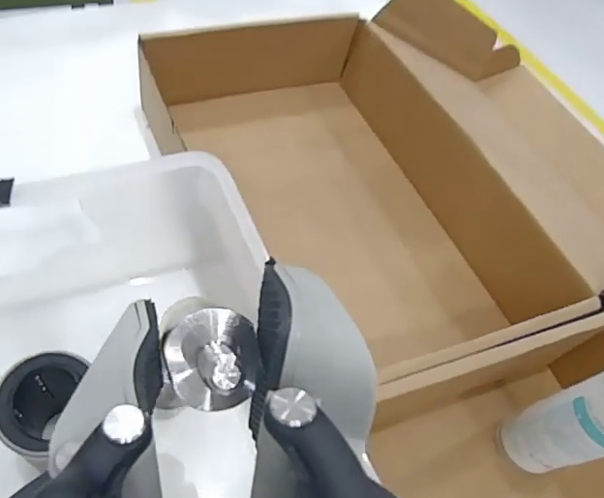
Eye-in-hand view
- range delta pixel <491, 430> minus pixel <214, 373>: 20.4 centimetres.
- farther target (pixel <33, 458>, pixel <291, 215>): Pixel <291, 215>.
- pixel <291, 215> → pixel <78, 22> length: 32.8 centimetres.
- pixel <214, 373> → pixel <553, 68> length: 239.1 centimetres.
- deeper of pixel <553, 68> and pixel <98, 132>: Pixel <553, 68>.
